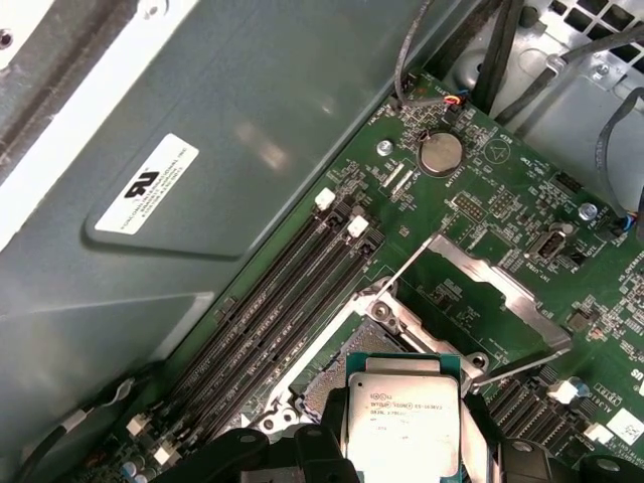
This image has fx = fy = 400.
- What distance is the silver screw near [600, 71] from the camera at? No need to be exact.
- Somewhere near 20cm.
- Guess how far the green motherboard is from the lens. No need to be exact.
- 19cm, roughly.
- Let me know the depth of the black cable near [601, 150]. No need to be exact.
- Somewhere near 19cm.
